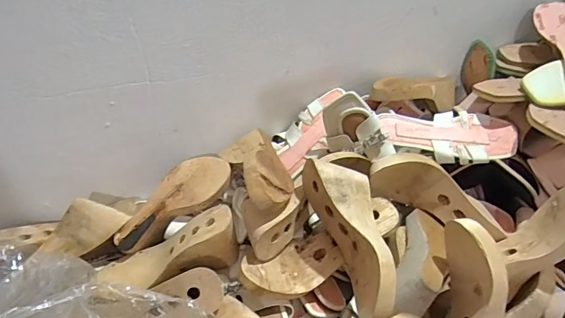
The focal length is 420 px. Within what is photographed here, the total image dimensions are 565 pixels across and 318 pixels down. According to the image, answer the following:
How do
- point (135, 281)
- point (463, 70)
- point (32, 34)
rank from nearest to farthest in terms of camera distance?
point (32, 34)
point (135, 281)
point (463, 70)

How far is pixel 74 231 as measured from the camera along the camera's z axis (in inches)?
23.89

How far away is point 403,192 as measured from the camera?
2.104 ft

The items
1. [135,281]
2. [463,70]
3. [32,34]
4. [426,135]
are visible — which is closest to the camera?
[32,34]

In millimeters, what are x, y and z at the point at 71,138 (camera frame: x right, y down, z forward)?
(-323, -31, 634)

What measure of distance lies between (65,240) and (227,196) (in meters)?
0.242

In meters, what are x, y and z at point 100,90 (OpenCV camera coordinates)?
(-0.266, -0.100, 0.607)

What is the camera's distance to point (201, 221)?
1.914 feet

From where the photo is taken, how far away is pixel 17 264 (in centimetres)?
55.3

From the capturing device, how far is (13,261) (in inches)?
21.71

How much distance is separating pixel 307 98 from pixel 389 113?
0.476ft

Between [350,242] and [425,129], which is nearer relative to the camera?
[350,242]

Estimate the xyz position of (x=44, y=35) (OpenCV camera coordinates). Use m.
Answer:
(-0.312, -0.162, 0.547)

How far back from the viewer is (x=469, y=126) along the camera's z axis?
26.64 inches

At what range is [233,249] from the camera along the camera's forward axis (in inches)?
23.01

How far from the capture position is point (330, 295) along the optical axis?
0.611 m

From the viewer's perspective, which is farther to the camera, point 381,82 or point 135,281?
point 381,82

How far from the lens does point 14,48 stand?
1.784 feet

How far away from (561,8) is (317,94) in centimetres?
45.6

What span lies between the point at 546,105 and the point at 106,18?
2.183 ft

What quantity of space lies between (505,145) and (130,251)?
616mm

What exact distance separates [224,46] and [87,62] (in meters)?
0.197
